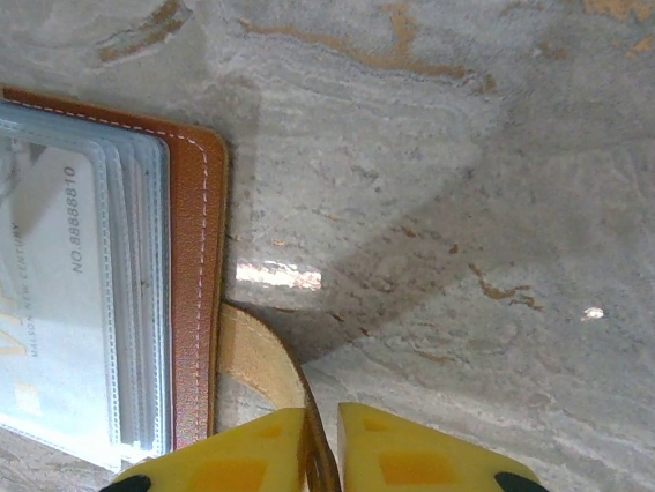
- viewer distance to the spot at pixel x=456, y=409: 4.1 inches
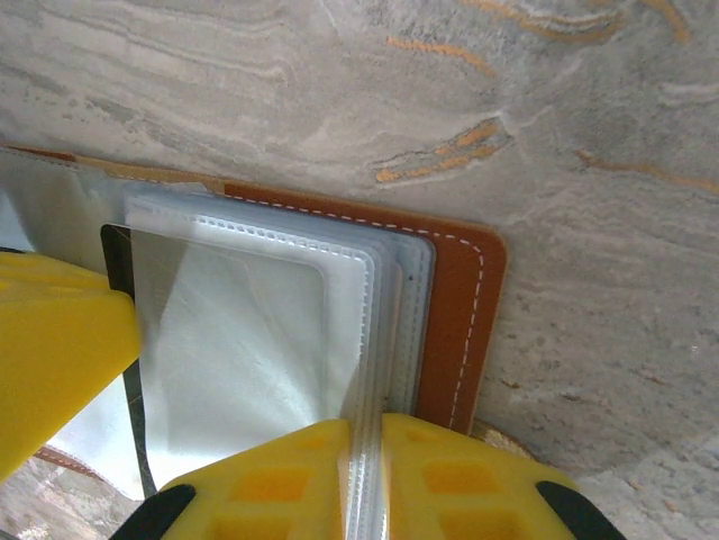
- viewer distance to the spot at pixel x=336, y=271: 3.1 inches
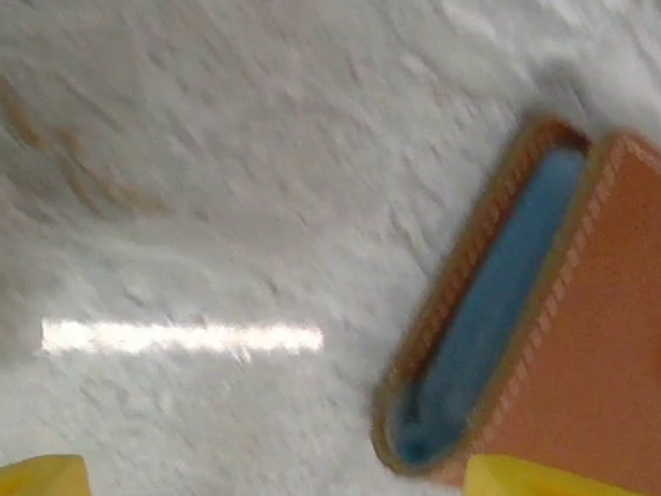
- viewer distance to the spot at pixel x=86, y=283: 4.2 inches
